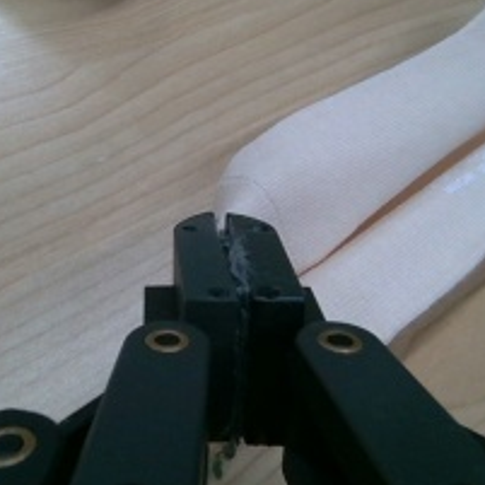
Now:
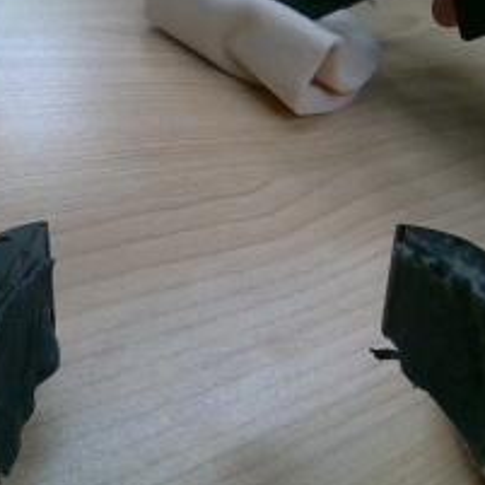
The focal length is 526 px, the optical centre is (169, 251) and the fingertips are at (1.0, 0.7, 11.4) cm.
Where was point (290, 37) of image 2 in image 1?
out of view
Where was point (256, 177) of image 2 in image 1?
[57, 69]
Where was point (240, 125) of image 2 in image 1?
[44, 15]
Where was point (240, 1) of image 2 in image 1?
out of view
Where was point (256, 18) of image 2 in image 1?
out of view
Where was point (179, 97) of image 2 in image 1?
out of view
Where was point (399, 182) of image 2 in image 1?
[222, 49]
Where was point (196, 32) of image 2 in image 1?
out of view
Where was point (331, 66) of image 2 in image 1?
out of view
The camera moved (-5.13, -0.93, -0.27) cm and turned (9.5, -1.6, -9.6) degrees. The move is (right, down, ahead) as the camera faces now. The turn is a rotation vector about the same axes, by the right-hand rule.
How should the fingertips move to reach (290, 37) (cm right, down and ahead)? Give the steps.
In image 1: out of view, so can't triangulate
Depth by eye ~ 17.9 cm
Right of the camera = (x - centre x) * depth / focal length = (290 - 169) * 17.9 / 526 = 4.1 cm
Down from the camera = (y - centre y) * depth / focal length = (37 - 251) * 17.9 / 526 = -7.3 cm
From the fingertips = (right, down, depth) - fingertips = (4.1, -7.3, 17.9) - (1.0, 0.7, 11.4) = (3.1, -8.0, 6.5) cm
If I closed now, would that point be between the fingertips? no
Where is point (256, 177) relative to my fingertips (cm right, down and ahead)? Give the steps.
In image 1: (57, 69)
Lens distortion: small
With the camera's turn undone = (57, 69) rotated by (-9.5, 1.6, 9.6) degrees = (100, 149)
Disparity in x = 100 - 256 = -156 px
Pixels from centre = 100 - 169 = -69 px
Depth = (focal length * move right - pixels from centre * move ahead) / disparity = (526 * (-5.13) - (-69) * (-0.27)) / (-156) = (-2698.38 - 18.63) / (-156) = -2717.01 / (-156) = 17.4 cm
Right of the camera = (x - centre x) * depth / focal length = (256 - 169) * 17.4 / 526 = 2.9 cm
Down from the camera = (y - centre y) * depth / focal length = (177 - 251) * 17.4 / 526 = -2.4 cm
From the fingertips = (right, down, depth) - fingertips = (2.9, -2.4, 17.4) - (1.0, 0.7, 11.4) = (1.9, -3.1, 6.0) cm
If I closed now, would that point be between the fingertips? no
